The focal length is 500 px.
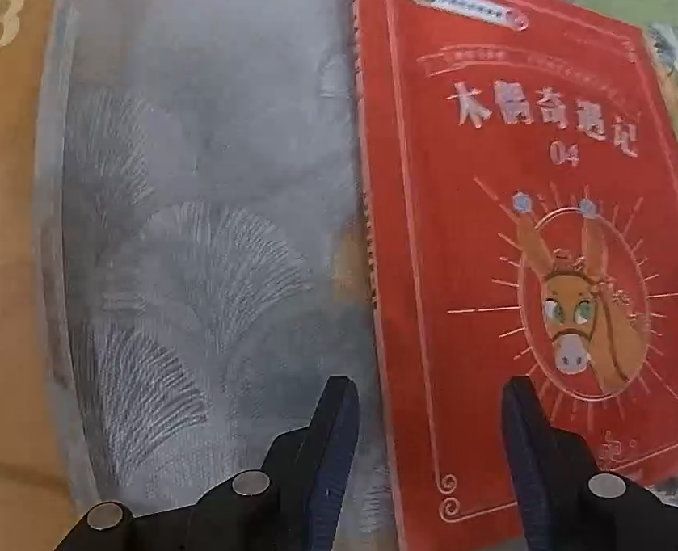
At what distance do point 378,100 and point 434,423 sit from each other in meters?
0.099

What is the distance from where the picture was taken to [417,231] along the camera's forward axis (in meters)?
0.145

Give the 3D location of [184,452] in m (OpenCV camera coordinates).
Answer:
(-0.040, 0.044, 0.116)

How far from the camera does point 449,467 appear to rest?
0.132 m

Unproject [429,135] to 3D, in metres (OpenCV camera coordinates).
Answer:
(0.028, -0.045, 0.153)

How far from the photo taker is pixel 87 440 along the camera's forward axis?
0.106 meters

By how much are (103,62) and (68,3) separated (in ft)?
0.093

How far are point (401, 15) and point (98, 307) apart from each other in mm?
136

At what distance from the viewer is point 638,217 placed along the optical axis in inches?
6.86

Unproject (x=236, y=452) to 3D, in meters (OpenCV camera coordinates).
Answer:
(-0.027, 0.045, 0.121)

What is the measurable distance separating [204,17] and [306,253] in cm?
8.5

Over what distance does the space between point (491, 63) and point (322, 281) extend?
10.4 cm

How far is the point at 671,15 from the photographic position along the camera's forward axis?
265mm

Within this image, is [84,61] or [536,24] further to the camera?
[536,24]

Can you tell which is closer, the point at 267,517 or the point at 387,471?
the point at 267,517

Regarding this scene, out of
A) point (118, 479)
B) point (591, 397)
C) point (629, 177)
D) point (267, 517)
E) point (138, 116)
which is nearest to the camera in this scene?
point (267, 517)

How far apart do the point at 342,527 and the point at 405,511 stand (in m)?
0.018

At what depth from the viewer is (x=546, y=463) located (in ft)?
0.268

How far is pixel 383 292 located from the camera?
0.138 metres

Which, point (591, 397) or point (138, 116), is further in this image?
point (591, 397)

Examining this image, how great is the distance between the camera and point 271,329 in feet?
0.431

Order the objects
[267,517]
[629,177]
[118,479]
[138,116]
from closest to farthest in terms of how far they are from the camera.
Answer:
[267,517] → [118,479] → [138,116] → [629,177]

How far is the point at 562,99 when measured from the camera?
175mm
